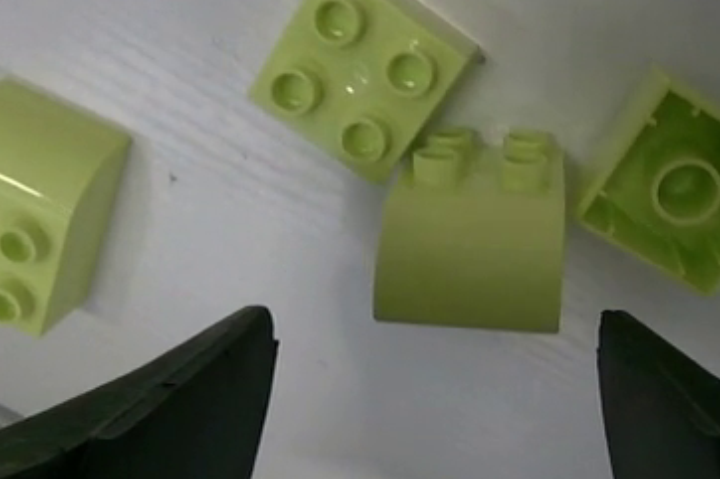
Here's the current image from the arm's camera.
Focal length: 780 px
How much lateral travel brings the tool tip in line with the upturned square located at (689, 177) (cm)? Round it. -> 5 centimetres right
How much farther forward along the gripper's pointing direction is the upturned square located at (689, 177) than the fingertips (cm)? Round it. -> 2 centimetres
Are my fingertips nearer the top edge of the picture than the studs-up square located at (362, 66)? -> no
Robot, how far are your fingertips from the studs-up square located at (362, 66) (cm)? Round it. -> 5 centimetres
